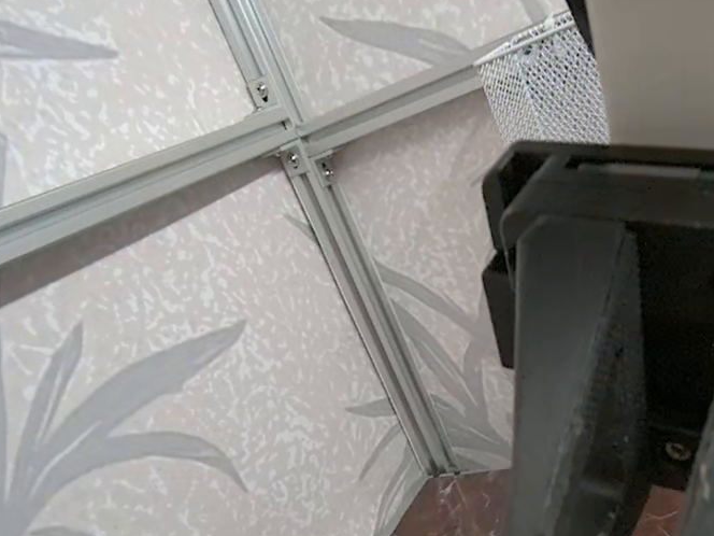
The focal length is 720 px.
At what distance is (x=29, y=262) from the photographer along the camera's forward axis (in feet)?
1.973

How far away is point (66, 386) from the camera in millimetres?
594

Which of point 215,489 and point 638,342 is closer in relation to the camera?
point 638,342

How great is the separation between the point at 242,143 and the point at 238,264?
0.103 meters

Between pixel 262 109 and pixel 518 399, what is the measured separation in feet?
2.297

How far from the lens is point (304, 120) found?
81.0cm

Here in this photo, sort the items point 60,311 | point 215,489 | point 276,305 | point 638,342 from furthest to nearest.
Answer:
point 276,305 → point 215,489 → point 60,311 → point 638,342

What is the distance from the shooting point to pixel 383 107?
0.752 meters

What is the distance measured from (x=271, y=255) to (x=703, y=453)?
69.8 cm

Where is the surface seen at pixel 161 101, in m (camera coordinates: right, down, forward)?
(-0.156, -0.127, 0.729)

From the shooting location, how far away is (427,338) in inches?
33.21

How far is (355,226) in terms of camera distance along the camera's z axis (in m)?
0.839

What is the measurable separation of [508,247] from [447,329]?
0.692 meters

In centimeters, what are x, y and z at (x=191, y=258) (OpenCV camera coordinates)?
(-13.6, -0.1, 71.0)

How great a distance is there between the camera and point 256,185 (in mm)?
785

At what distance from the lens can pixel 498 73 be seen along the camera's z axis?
0.623 meters

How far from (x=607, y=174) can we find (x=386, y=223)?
0.678m

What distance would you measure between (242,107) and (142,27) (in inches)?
4.20

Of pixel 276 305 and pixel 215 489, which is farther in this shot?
pixel 276 305

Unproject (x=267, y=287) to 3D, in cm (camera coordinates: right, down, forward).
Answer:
(-8.0, 2.3, 76.7)

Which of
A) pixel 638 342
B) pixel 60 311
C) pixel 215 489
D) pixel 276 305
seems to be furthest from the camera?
pixel 276 305

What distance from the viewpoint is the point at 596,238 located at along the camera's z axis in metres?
0.126
